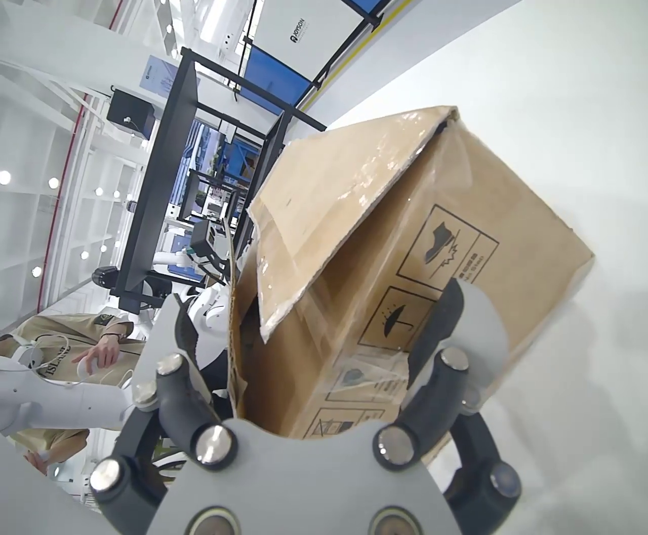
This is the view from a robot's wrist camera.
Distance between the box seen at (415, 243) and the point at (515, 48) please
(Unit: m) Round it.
about 0.32m

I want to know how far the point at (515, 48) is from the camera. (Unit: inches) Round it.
about 9in

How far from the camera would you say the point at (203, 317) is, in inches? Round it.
about 20in

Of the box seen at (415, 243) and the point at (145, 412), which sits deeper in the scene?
the box seen at (415, 243)

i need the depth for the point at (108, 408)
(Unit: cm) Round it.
about 50cm

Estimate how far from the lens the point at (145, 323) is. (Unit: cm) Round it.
about 164cm

